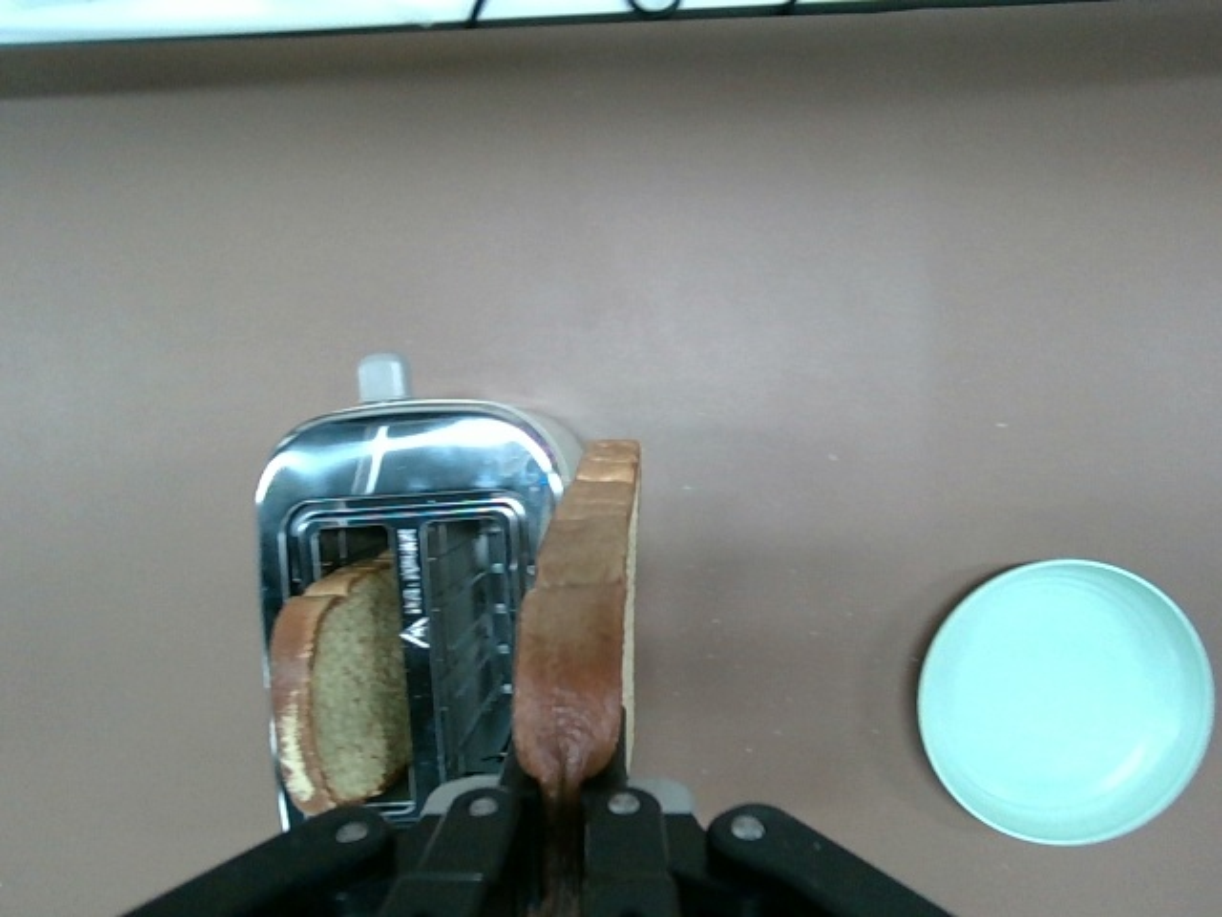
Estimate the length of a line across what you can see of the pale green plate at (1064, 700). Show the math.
Real size ≈ 20.0 cm
Edges: (1065, 560), (1065, 845)
Size in the image = 845 - 560 = 285 px
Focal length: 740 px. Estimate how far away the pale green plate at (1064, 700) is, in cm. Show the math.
Depth = focal length × real size / size in the image = 740 × 20.0 / 285 = 51.9 cm
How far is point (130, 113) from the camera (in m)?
0.526
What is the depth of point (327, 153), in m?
0.523
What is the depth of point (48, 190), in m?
0.529
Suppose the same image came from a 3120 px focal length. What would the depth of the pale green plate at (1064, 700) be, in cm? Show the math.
Depth = focal length × real size / size in the image = 3120 × 20.0 / 285 = 218.9 cm
